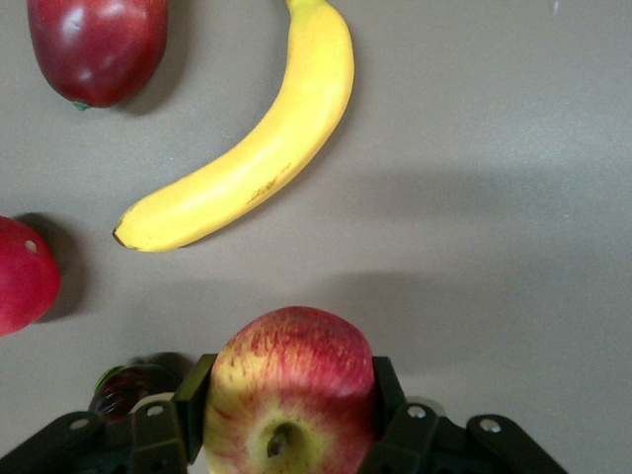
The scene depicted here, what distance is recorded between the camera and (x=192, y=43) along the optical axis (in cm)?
23.5

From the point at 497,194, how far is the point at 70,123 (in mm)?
277

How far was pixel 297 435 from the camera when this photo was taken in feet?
0.41

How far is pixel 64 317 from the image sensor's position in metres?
0.27

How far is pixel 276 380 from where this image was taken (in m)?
0.12

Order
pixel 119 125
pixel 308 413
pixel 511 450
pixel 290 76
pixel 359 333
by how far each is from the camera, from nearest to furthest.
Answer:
pixel 511 450
pixel 308 413
pixel 359 333
pixel 290 76
pixel 119 125

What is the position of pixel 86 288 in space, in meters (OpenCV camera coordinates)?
(-0.160, 0.033, 0.261)

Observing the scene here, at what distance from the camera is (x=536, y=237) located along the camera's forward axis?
24.3 centimetres

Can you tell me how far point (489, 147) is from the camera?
236mm

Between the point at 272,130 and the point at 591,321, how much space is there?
0.776 ft

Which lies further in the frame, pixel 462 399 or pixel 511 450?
pixel 462 399

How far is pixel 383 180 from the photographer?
0.793 ft

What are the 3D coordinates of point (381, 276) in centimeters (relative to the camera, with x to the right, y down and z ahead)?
(4.1, 2.3, 25.1)

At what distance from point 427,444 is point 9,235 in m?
0.24

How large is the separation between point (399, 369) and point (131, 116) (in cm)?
24.3

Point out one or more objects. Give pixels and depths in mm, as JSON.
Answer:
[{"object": "apple", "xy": [290, 390], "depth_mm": 124}]

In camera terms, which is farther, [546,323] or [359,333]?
[546,323]

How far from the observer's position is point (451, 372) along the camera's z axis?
25.9cm
